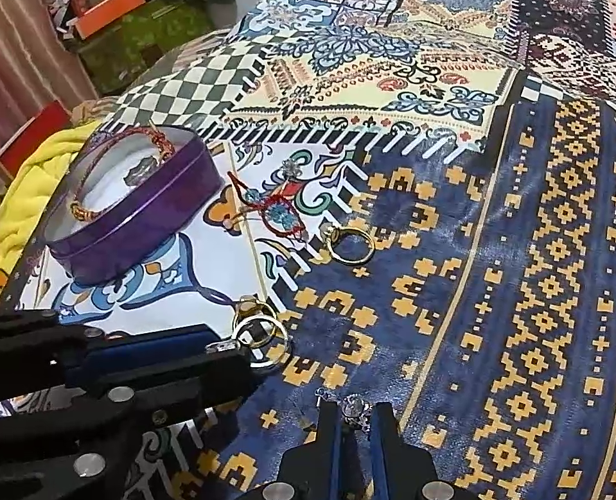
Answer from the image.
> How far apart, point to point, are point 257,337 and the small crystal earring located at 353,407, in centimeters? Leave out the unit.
4.8
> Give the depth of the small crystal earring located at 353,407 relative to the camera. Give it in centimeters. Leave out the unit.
12.0
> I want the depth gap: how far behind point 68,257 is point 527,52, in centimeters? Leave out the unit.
23.0
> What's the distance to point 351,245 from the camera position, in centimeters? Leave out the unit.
17.2
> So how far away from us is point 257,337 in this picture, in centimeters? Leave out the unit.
14.8
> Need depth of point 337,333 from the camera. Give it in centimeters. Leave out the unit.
13.9
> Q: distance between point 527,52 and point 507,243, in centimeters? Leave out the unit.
40.6
